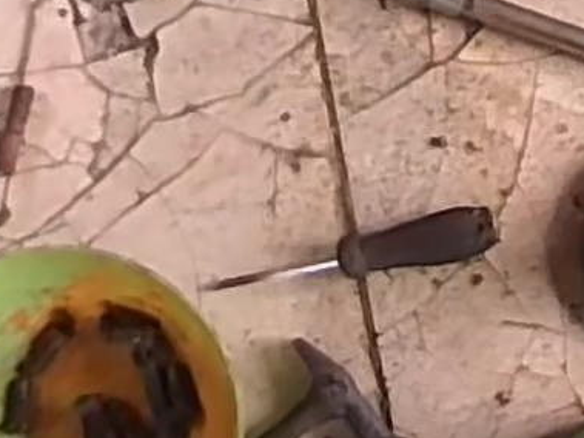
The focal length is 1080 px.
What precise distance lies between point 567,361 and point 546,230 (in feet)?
0.27

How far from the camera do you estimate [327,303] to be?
663 mm

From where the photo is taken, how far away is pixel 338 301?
2.169ft

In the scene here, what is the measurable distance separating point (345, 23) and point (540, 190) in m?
0.15

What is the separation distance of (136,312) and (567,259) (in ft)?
0.85

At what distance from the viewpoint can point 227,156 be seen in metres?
0.68

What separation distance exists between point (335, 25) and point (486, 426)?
25.6 centimetres

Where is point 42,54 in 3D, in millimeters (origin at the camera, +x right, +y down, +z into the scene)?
(-141, -94, 694)

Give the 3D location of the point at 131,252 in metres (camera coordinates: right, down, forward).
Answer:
(-0.092, 0.021, 0.679)

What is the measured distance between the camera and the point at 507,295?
25.24 inches

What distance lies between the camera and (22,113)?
2.273 ft

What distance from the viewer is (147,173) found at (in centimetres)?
68.2

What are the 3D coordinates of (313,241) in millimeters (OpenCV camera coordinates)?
(14, 14, 661)

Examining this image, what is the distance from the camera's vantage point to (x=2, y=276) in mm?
656

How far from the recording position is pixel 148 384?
671 millimetres

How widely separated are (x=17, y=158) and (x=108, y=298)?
3.88 inches

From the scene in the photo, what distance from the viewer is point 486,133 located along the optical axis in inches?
25.39
